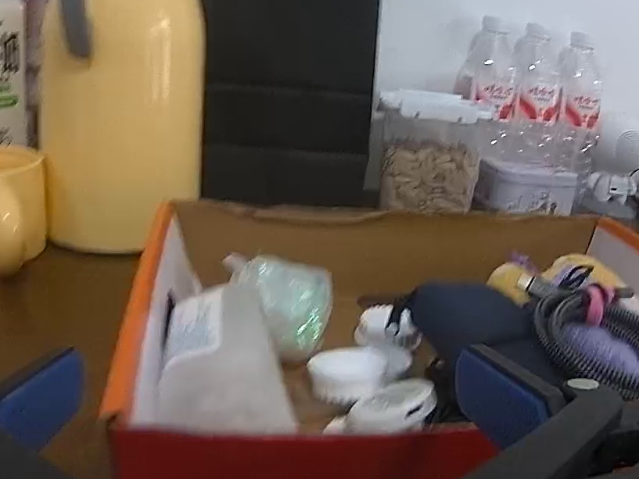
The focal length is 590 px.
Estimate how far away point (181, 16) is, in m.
0.443
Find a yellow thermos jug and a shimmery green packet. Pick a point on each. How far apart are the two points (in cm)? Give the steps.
Yellow thermos jug: pixel (120, 76), depth ~ 42.1 cm
Shimmery green packet: pixel (288, 302), depth ~ 29.7 cm
Gap across the image ~ 19.1 cm
Depth gap = 42.1 - 29.7 = 12.4 cm
Straight-line distance = sqrt(gap across the image**2 + depth gap**2) = sqrt(19.1**2 + 12.4**2) = 22.8 cm
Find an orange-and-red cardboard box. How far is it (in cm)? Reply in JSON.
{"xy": [276, 455], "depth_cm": 16.3}
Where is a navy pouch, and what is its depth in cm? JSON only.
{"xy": [472, 310], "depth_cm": 27.0}
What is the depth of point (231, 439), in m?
0.159
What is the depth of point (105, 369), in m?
0.307
